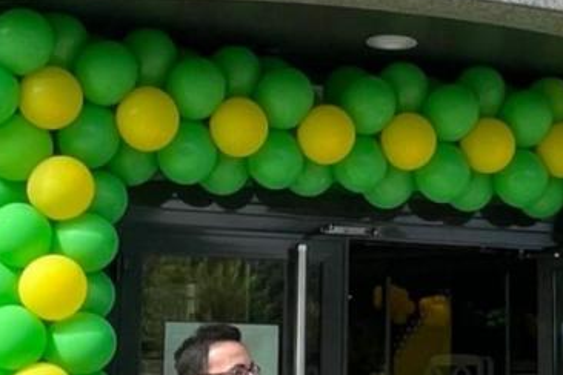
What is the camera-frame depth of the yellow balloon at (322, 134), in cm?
693.8
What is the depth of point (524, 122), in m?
7.426
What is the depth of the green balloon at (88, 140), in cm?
644.9
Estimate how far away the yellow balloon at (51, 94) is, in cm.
636.3
